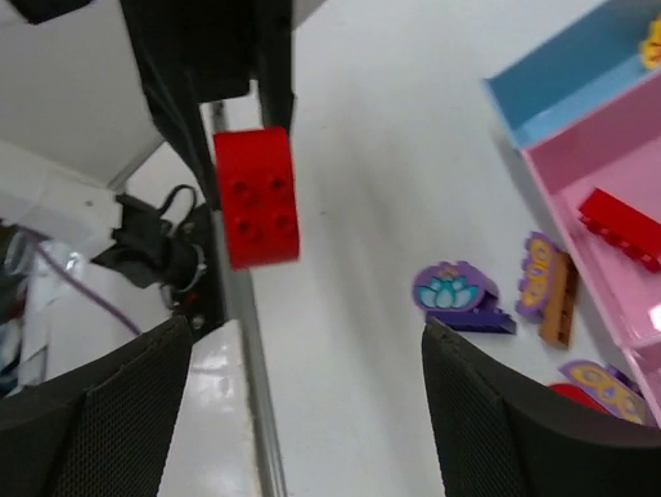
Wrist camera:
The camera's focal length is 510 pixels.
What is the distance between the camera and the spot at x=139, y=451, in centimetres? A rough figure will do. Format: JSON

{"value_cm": 11}

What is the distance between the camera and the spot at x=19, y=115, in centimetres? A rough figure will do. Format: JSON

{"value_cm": 79}

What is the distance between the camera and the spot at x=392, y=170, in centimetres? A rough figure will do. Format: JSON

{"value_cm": 52}

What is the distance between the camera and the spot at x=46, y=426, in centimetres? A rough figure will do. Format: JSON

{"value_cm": 7}

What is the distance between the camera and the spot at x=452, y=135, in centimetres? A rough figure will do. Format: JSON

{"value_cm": 49}

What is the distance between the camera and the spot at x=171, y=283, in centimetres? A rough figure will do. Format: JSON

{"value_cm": 64}

